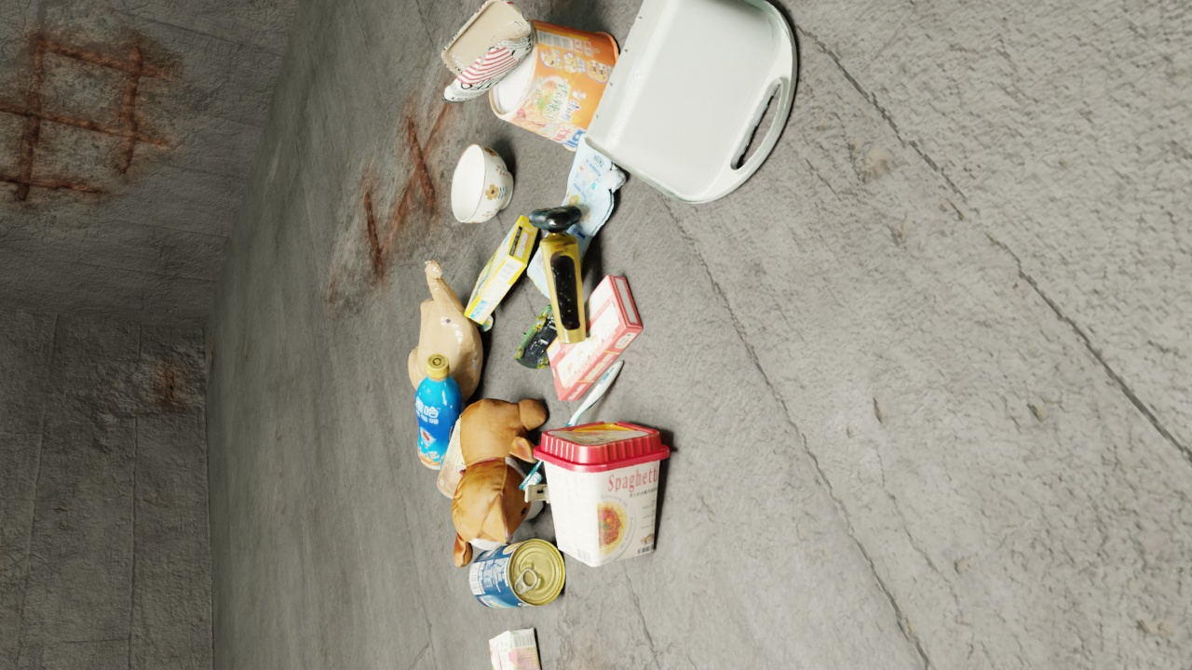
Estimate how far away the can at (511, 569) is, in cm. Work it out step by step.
Opposite edges: (468, 573), (566, 573)
Physical span ≈ 11.7 cm
Span in pixels = 566 − 468 = 98 px
Focal length ≈ 850 px
Depth = focal length × physical span ÷ span in pixels = 850 × 11.7 ÷ 98 = 101.5 cm
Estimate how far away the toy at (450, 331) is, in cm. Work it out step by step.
Opposite edges: (437, 262), (415, 388)
Physical span ≈ 18.5 cm
Span in pixels = √((437 − 415)² + (388 − 262)²) = 128 px
Depth = focal length × physical span ÷ span in pixels = 850 × 18.5 ÷ 128 = 122.9 cm
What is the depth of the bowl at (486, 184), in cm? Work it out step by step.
Opposite edges: (477, 144), (477, 223)
Physical span ≈ 11.4 cm
Span in pixels = 223 − 144 = 79 px
Depth = focal length × physical span ÷ span in pixels = 850 × 11.4 ÷ 79 = 122.7 cm
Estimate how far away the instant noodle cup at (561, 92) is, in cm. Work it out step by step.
Opposite edges: (604, 31), (554, 142)
Physical span ≈ 14.9 cm
Span in pixels = √((604 − 554)² + (142 − 31)²) = 122 px
Depth = focal length × physical span ÷ span in pixels = 850 × 14.9 ÷ 122 = 103.8 cm
